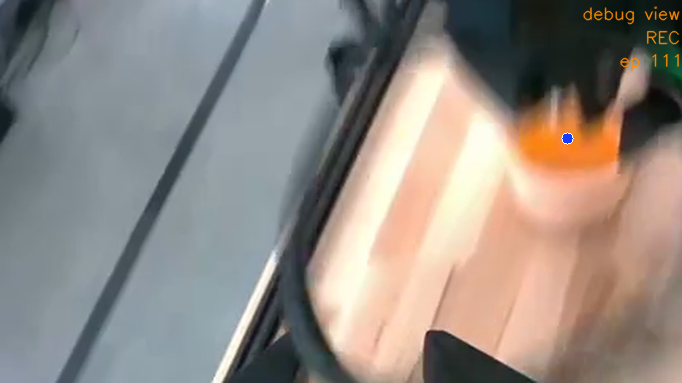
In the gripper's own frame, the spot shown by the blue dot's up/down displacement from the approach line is 2 cm up.
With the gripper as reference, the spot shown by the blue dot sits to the right.
